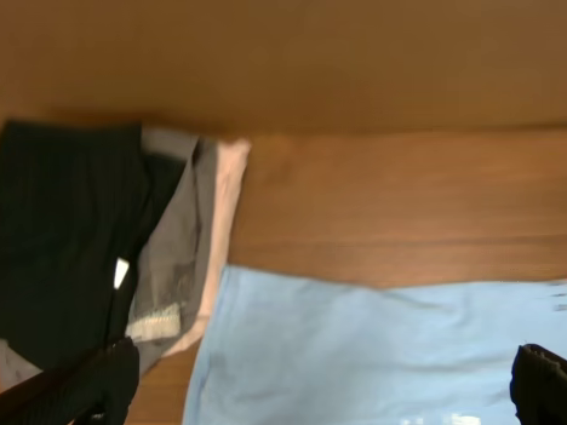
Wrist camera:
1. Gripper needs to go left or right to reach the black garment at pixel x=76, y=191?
Left.
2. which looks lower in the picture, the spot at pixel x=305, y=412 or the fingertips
The spot at pixel x=305, y=412.
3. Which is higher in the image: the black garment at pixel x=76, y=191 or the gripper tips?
The black garment at pixel x=76, y=191.
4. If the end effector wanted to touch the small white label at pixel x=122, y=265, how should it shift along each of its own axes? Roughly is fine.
200 mm left, 138 mm down, 253 mm forward.
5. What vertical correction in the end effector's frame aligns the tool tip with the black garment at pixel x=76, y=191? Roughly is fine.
75 mm down.
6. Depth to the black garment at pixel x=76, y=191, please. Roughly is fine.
390 mm.
